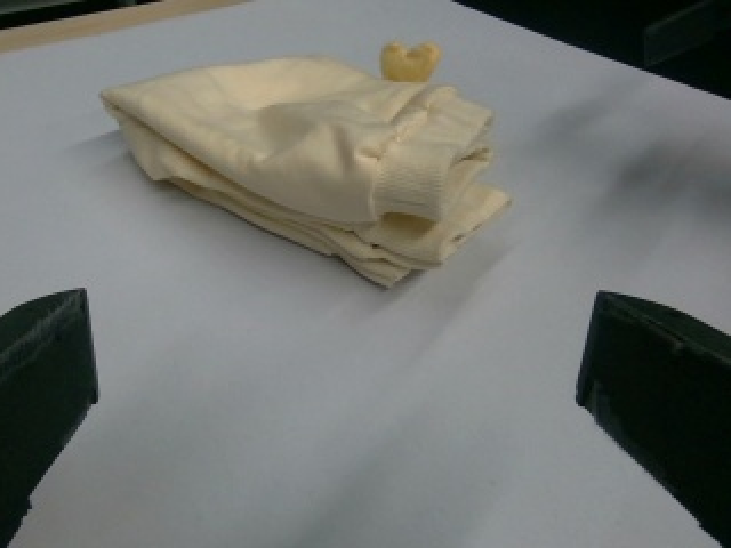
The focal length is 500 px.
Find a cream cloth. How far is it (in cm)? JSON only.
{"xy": [341, 154], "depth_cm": 20.4}
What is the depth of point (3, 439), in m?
0.063
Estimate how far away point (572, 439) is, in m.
0.199
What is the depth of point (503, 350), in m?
0.228
